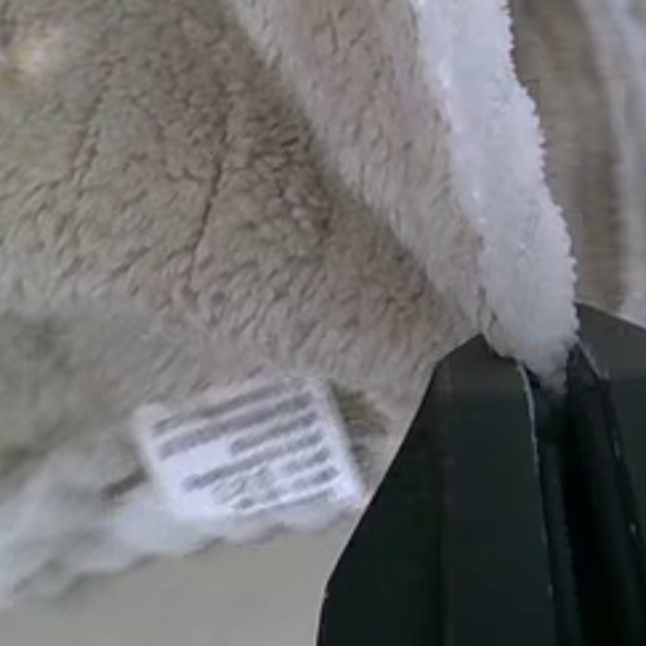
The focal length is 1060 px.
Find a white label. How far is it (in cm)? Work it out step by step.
Pixel: (256, 450)
Edges: (155, 478), (345, 436)
Span in the image = √((345 - 155)² + (478 - 436)²) = 195 px
Real span ≈ 2.3 cm
Distance from the camera = focal length · real span / span in the image = 1060 · 2.3 / 195 = 12.5 cm
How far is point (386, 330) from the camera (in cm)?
10.8
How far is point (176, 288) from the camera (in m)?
0.11
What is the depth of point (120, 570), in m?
0.13
